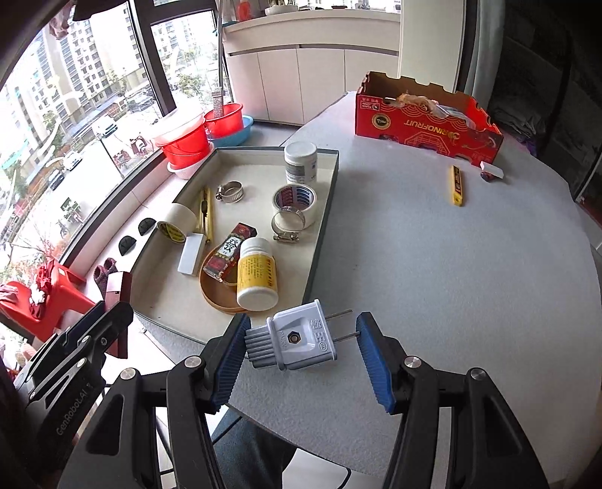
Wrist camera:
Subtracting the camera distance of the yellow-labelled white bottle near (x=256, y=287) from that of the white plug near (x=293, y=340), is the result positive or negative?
negative
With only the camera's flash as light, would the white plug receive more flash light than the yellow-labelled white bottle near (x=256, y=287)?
yes
